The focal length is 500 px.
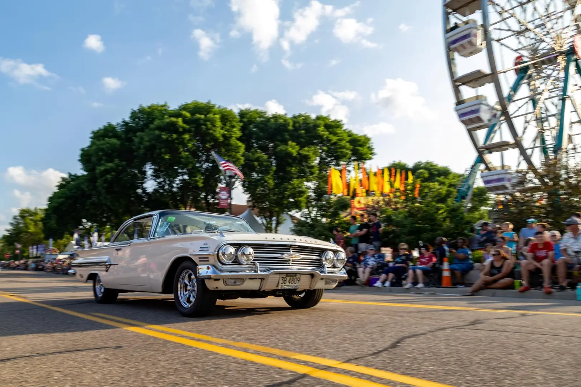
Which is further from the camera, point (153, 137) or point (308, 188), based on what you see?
point (308, 188)

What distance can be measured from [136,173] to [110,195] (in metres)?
1.97

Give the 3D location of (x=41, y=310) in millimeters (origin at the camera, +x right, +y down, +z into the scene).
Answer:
(-3796, 1790, 7684)

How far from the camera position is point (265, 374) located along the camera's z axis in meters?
3.28

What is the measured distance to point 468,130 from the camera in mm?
32781

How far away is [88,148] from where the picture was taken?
31.3 metres

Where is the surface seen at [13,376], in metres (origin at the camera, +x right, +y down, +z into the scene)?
(-1.93, 1.28, 3.52)

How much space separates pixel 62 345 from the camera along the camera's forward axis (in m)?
4.62

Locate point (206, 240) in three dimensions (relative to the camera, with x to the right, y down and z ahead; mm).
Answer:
(-998, 564, 5984)

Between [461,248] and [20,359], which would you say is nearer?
[20,359]

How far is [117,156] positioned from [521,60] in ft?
87.2

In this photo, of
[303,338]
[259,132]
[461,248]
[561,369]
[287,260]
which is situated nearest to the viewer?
[561,369]

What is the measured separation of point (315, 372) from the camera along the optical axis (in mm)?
3264

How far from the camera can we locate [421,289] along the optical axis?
12211mm

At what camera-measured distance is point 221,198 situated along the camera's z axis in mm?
23875

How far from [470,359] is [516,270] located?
28.4ft

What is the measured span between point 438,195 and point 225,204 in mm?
10521

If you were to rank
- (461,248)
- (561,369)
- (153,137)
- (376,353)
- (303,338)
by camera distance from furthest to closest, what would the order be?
(153,137) > (461,248) > (303,338) > (376,353) > (561,369)

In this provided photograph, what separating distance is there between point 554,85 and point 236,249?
33224 millimetres

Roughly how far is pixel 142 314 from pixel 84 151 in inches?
1070

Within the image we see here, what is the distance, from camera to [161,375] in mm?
3371

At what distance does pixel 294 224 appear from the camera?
21.5 metres

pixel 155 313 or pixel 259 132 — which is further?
pixel 259 132
